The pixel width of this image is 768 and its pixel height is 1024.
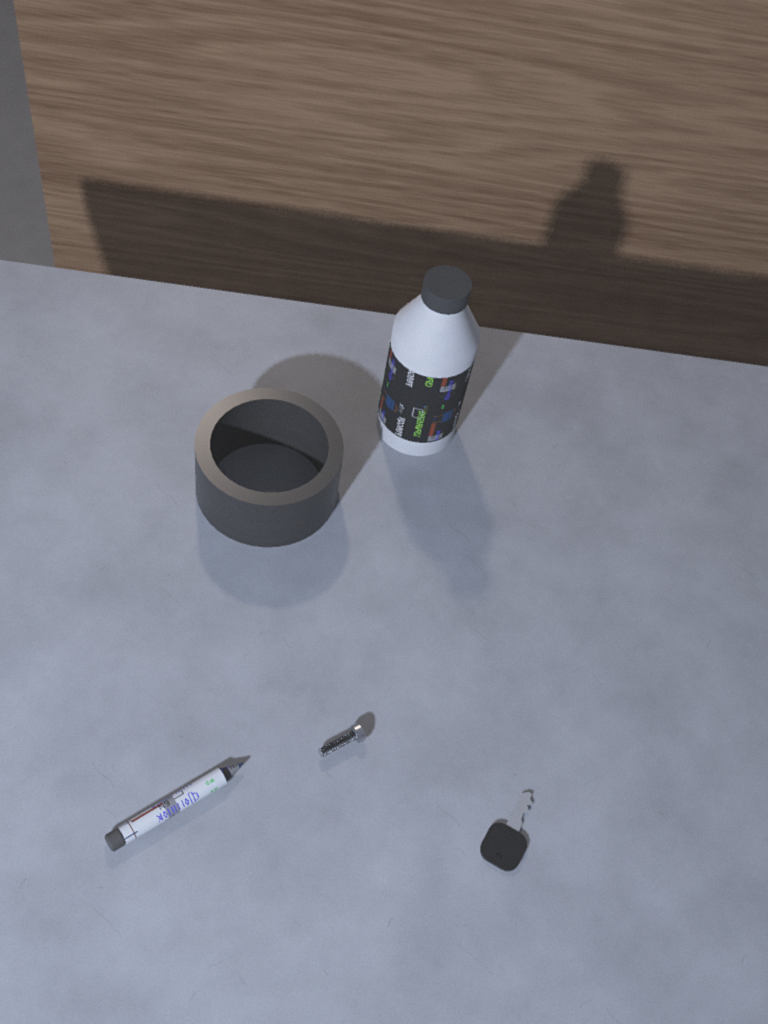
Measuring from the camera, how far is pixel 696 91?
104.6cm

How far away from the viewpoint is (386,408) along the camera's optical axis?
76.9 cm

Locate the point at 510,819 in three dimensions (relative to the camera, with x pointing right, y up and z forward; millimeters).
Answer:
(73, -177, 644)

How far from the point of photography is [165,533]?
727mm

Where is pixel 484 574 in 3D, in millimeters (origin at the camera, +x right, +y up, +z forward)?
(66, -41, 740)

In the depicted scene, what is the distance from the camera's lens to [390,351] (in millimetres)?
735

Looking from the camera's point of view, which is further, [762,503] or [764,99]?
[764,99]

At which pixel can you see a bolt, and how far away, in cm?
(344, 740), 65.3 cm

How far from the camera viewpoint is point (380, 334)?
85.1 cm

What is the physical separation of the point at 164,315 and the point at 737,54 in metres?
0.58

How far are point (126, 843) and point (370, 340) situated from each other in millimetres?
411

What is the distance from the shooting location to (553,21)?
1000 mm

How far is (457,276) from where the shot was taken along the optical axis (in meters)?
0.69

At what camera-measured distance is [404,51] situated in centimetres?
103.4

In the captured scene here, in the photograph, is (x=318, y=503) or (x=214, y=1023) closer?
(x=214, y=1023)

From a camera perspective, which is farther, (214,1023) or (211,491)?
(211,491)

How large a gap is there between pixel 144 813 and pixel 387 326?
414 mm

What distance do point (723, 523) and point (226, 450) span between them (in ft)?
1.15
